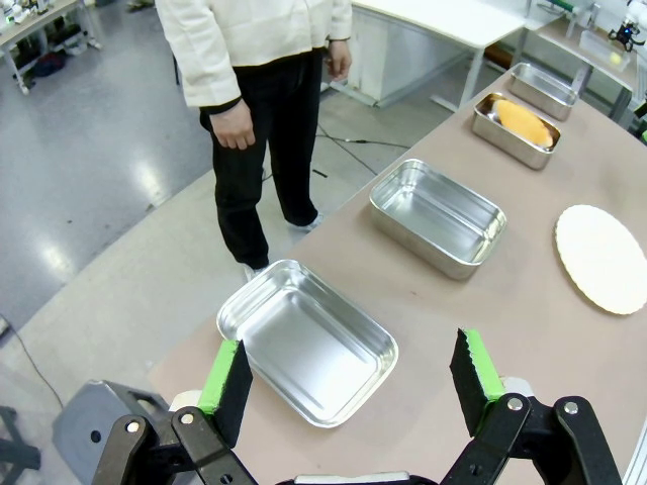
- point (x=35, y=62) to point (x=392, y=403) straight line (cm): 456
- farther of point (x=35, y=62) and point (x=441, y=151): point (x=35, y=62)
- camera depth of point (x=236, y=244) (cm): 136
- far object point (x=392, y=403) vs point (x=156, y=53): point (x=156, y=53)
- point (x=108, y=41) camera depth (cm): 312
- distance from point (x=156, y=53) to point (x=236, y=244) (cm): 258
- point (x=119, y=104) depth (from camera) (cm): 231
